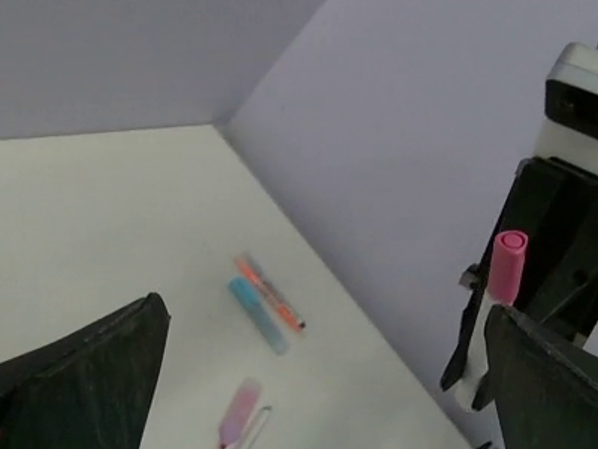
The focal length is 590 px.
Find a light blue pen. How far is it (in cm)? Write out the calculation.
Pixel: (241, 289)
Endpoints: (234, 278), (286, 350)
Size in the image = √((286 - 234)² + (350 - 278)²) = 89 px
True size ≈ 11.7 cm
Depth = focal length · true size / size in the image = 590 · 11.7 / 89 = 77.6 cm
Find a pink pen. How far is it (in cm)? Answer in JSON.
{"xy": [241, 406], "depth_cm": 65.7}
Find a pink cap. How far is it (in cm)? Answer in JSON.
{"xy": [510, 244], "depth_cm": 22.4}
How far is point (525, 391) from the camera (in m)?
0.116
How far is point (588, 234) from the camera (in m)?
0.286
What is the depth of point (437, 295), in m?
0.943
